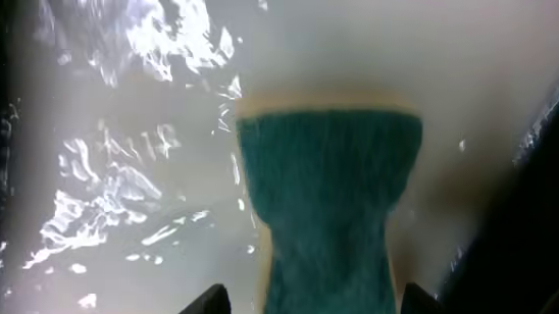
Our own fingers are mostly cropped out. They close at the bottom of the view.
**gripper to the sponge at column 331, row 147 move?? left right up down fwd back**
Right 0.005 m; up 0.039 m; forward 0.023 m.

